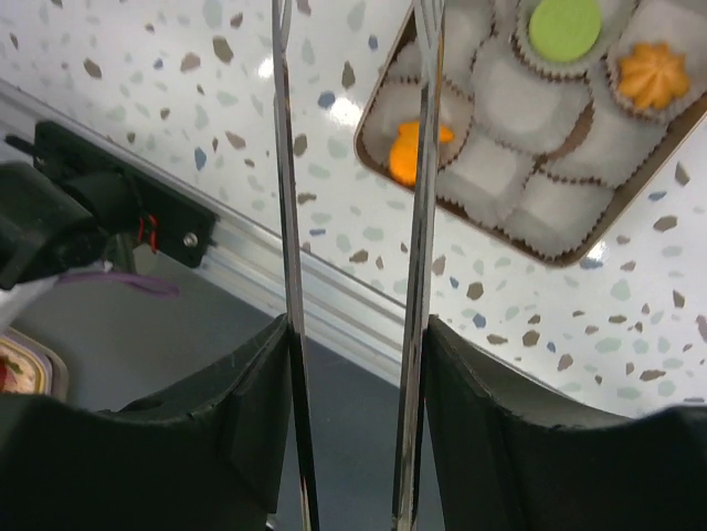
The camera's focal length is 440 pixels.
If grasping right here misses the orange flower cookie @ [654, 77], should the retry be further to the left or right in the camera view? right
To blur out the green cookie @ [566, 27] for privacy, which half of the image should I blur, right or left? right
